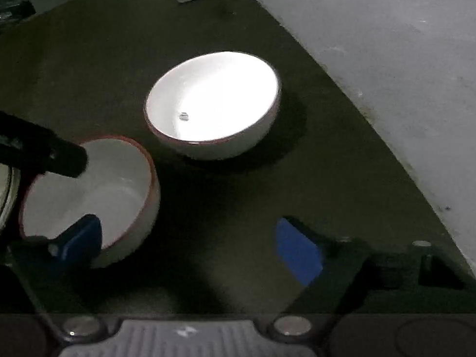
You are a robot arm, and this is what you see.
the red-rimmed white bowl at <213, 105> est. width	3 in.
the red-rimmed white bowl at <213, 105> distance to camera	9 in.
